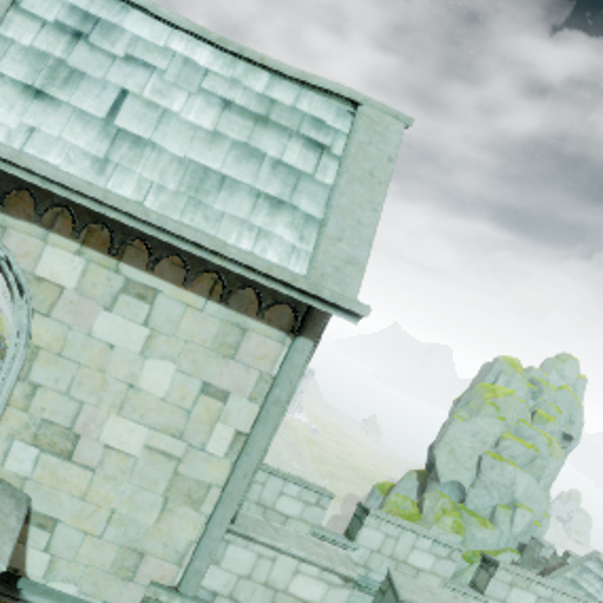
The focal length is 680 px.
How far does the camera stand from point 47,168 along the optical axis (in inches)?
315

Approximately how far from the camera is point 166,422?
953 centimetres

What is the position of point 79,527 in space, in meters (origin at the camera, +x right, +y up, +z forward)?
(-3.27, -3.31, 9.41)

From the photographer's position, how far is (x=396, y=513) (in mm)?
50842

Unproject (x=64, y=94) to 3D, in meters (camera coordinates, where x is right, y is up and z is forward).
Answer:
(-3.15, 2.75, 8.53)

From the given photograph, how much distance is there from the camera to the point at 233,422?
9.79 m

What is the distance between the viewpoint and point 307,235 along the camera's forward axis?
9.38 m

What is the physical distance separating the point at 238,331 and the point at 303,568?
12.3ft

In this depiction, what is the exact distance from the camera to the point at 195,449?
9697 millimetres

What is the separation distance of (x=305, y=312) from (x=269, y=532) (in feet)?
11.3

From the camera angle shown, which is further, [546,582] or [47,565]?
[546,582]

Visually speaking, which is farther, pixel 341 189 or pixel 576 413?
pixel 576 413

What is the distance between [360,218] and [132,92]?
3.59 m

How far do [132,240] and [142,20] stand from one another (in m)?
3.20

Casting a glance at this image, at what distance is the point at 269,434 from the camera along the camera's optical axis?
9.88 meters

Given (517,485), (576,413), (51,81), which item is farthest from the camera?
(576,413)

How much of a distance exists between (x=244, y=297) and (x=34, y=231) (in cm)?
306

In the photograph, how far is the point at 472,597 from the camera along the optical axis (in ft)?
49.5

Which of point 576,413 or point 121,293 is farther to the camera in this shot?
point 576,413

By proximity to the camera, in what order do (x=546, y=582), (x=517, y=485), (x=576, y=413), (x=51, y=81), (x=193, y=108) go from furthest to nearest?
(x=576, y=413)
(x=517, y=485)
(x=546, y=582)
(x=193, y=108)
(x=51, y=81)

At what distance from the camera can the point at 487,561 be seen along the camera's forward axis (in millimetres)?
15459

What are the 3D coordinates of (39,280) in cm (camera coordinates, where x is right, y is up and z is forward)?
(-364, 30, 884)

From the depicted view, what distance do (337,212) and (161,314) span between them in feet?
9.19
